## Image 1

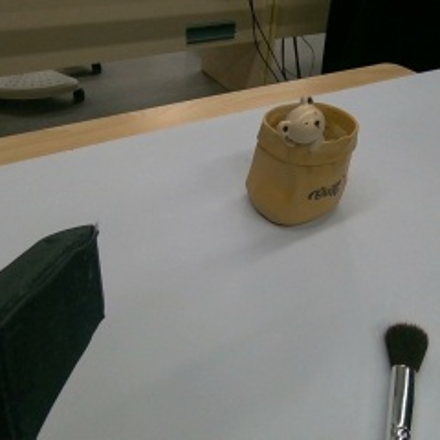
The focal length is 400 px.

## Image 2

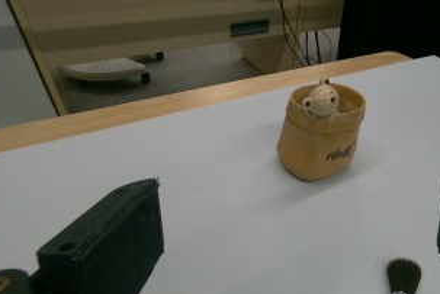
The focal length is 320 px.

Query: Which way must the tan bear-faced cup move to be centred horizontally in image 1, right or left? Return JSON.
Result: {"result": "left"}
